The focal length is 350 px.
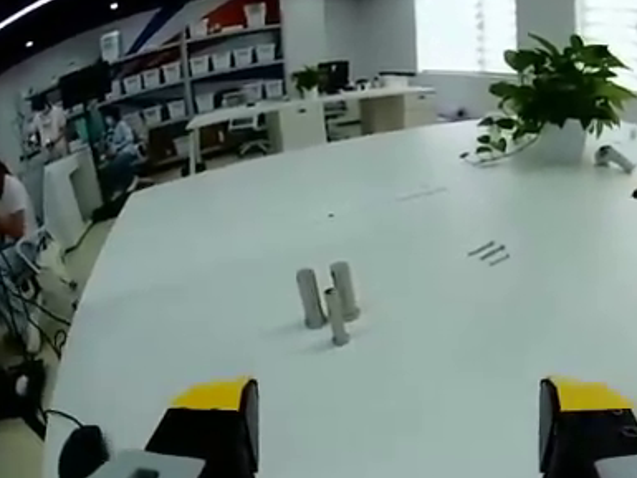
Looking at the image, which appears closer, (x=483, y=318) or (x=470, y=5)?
(x=483, y=318)

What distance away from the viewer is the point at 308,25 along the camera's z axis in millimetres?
4825

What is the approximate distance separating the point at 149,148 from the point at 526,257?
5.30m

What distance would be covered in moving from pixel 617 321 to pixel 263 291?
0.44m

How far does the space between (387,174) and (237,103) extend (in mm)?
4690

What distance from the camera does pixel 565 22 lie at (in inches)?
72.92

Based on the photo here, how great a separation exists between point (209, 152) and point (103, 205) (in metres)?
1.91

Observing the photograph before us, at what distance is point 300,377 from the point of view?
1.049 ft

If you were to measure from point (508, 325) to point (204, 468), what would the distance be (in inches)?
13.66

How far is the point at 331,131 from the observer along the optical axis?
14.906ft

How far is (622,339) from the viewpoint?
0.833 ft

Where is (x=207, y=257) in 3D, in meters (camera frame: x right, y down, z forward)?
(-0.188, 0.031, 0.572)

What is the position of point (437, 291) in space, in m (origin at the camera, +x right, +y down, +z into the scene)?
(0.141, 0.065, 0.401)

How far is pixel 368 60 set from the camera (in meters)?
5.28

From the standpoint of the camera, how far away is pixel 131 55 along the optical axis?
420.1 cm

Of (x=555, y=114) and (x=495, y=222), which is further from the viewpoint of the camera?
(x=555, y=114)

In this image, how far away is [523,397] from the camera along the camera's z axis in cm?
24.2

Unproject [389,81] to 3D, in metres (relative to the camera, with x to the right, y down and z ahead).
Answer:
(0.778, -1.852, 3.776)

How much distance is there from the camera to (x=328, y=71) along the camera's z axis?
3501 millimetres

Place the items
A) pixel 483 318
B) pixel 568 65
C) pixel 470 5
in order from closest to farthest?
pixel 483 318 < pixel 568 65 < pixel 470 5

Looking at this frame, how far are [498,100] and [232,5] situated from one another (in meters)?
4.26

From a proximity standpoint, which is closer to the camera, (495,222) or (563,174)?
(495,222)

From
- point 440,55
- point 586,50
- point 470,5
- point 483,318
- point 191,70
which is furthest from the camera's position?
point 191,70
